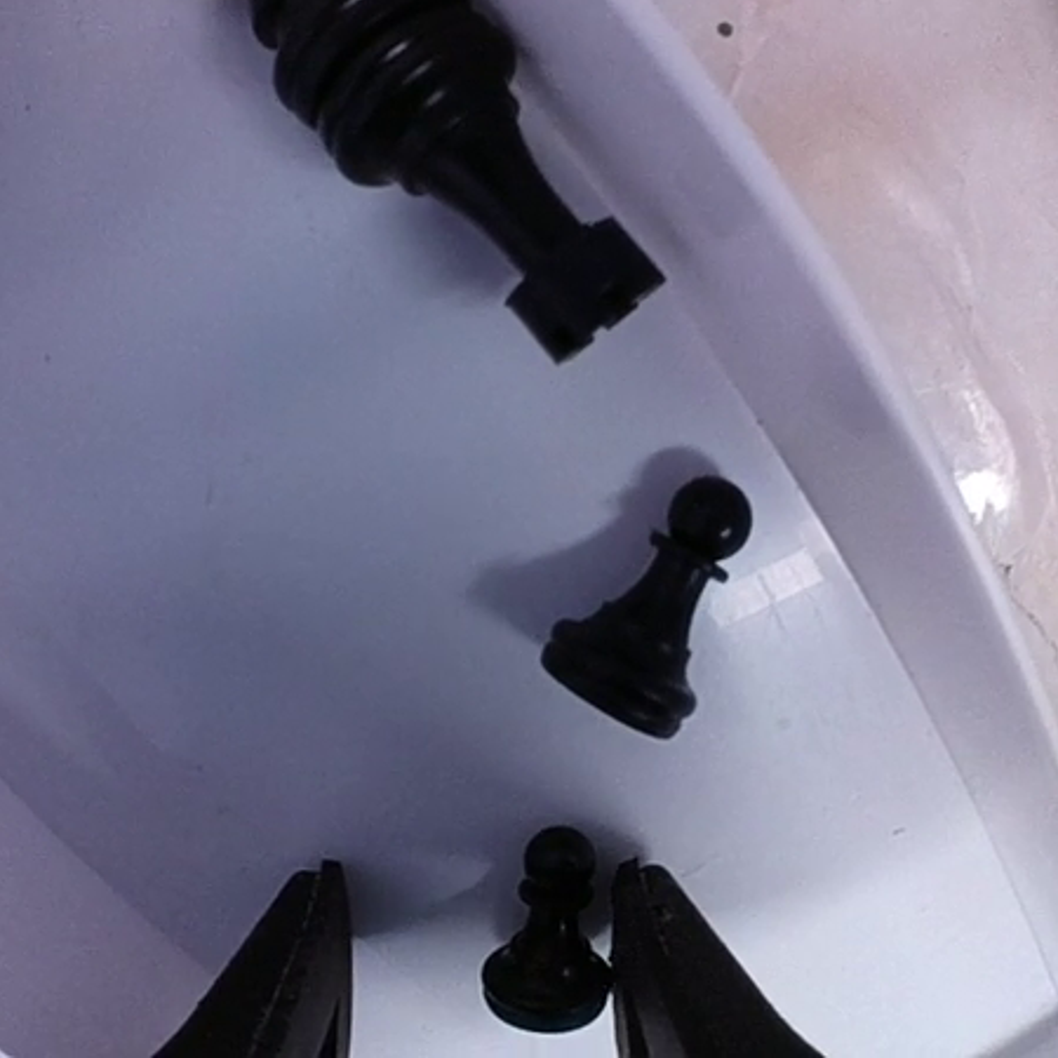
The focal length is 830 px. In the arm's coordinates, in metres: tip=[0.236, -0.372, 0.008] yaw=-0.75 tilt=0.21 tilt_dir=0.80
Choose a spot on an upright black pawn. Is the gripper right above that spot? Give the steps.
Upright black pawn: at (548, 955)
Where the gripper would land: (478, 901)
Gap right in the picture ≈ 0.008 m
Gap up in the picture ≈ -0.005 m
Picture right, in the arm's axes = (cos(yaw), sin(yaw)) = (cos(-0.75), sin(-0.75)) = (0.732, -0.682)
Picture up, in the arm's axes = (-sin(yaw), cos(yaw)) = (0.682, 0.732)
Move = gap right × picture right + gap up × picture up = 0.008 × (0.732, -0.682) + (-0.005) × (0.682, 0.732) = (0.002, -0.009) m
New position = tip + move = (0.236, -0.372) + (0.002, -0.009) = (0.238, -0.381) m
Distance to move = √(0.002² + (-0.009)²) = 0.009 m
Lined up (within 0.02 m)? 0.009 < 0.02, so yes
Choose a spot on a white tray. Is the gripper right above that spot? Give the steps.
White tray: at (67, 471)
Where the gripper would land: (478, 901)
Gap right in the picture ≈ -0.043 m
Gap up in the picture ≈ 0.056 m
Picture right, in the arm's axes = (cos(yaw), sin(yaw)) = (cos(-0.75), sin(-0.75)) = (0.732, -0.682)
Picture up, in the arm's axes = (-sin(yaw), cos(yaw)) = (0.682, 0.732)
Move = gap right × picture right + gap up × picture up = -0.043 × (0.732, -0.682) + 0.056 × (0.682, 0.732) = (0.007, 0.070) m
New position = tip + move = (0.236, -0.372) + (0.007, 0.070) = (0.243, -0.302) m
Distance to move = √(0.007² + 0.070²) = 0.070 m
Lined up (within 0.02 m)? 0.070 ≥ 0.02, so no
